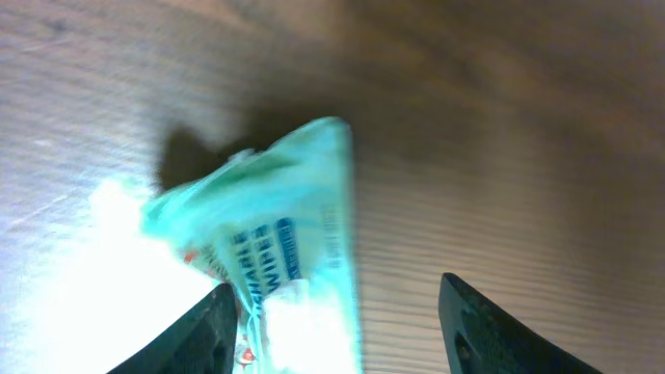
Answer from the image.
**Vertically, in the tool's frame, how far is it from the tool tip's line to the wipes pack near (253, 223)?
[A] 2 cm up
[B] 2 cm down**
A

